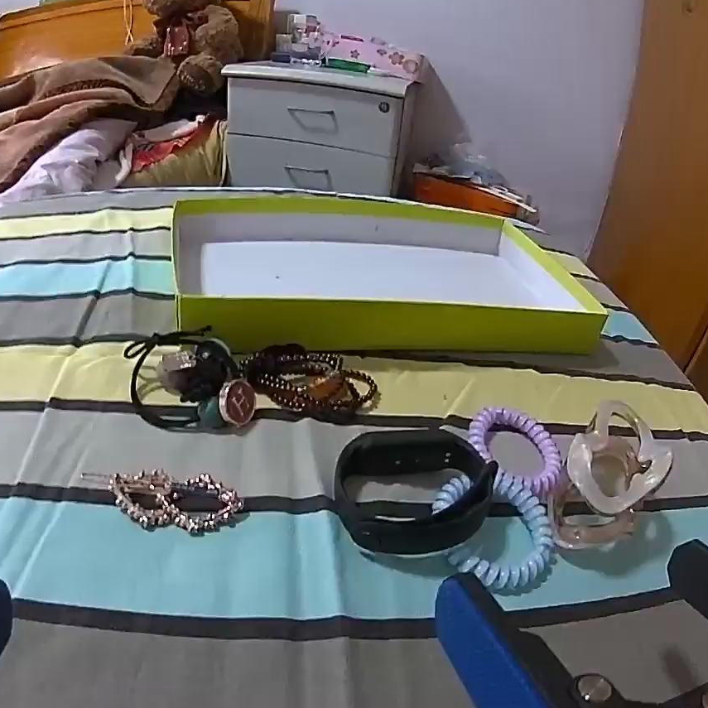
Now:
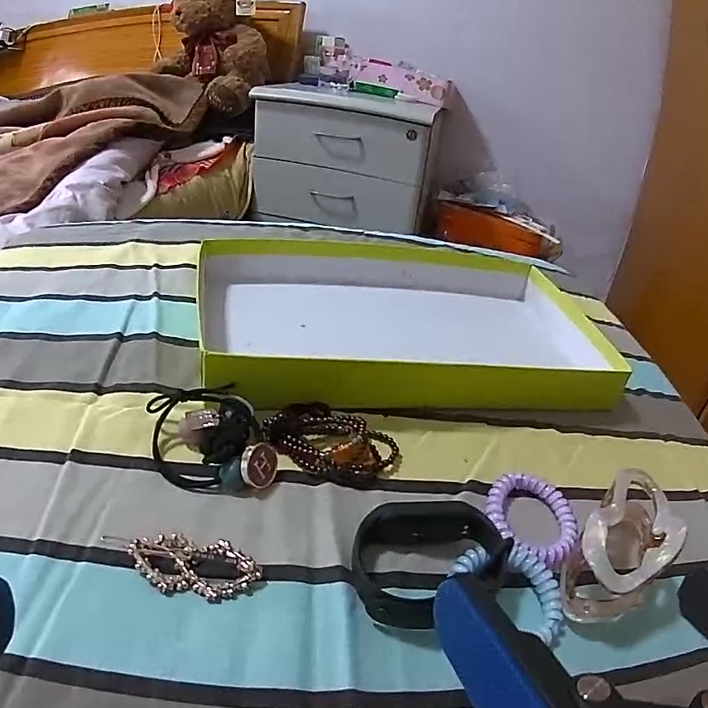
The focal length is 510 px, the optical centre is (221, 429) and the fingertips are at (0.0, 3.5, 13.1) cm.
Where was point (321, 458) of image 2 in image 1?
[299, 394]
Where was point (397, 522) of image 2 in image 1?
[378, 452]
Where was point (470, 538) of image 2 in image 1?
[453, 467]
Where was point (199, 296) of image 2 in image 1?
[174, 254]
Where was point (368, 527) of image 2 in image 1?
[350, 456]
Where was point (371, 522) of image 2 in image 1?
[352, 451]
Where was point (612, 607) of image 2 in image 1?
[602, 532]
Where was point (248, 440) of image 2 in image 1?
[225, 379]
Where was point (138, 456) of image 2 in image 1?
[117, 401]
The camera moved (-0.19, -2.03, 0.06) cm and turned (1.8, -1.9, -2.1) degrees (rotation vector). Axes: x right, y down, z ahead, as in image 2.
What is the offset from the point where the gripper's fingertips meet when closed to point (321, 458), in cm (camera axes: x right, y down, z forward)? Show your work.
In image 1: (299, 394)
Lens distortion: small
Without the rotation = (299, 394) rotated by (-1.8, 1.9, 2.1) degrees = (317, 413)
Parallax in y = 413 - 458 = -45 px
Pixels from centre = 413 - 429 = -16 px
Depth = (focal length × move down - pixels from centre × move ahead) / parallax = (510 × (-2.03) - (-16) × 0.06) / (-45) = (-1035.3 - (-0.96)) / (-45) = -1034.34 / (-45) = 23.0 cm
Right of the camera = (x - centre x) × depth / focal length = (321 - 221) × 23.0 / 510 = 4.5 cm
Down from the camera = (y - centre y) × depth / focal length = (458 - 429) × 23.0 / 510 = 1.3 cm
From the fingertips = (right, down, depth) - fingertips = (4.5, 1.3, 23.0) - (0.0, 3.5, 13.1) = (4.5, -2.2, 9.9) cm
Between the fingers? no
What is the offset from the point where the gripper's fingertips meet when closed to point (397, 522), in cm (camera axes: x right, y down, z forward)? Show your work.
In image 1: (378, 452)
Lens distortion: too large to triangulate
Depth by eye ≈ 19.5 cm
Right of the camera ≈ 7.1 cm
Down from the camera ≈ 3.8 cm
From the fingertips = (right, down, depth) - fingertips = (7.1, 3.8, 19.5) - (0.0, 3.5, 13.1) = (7.1, 0.3, 6.4) cm
Between the fingers? no
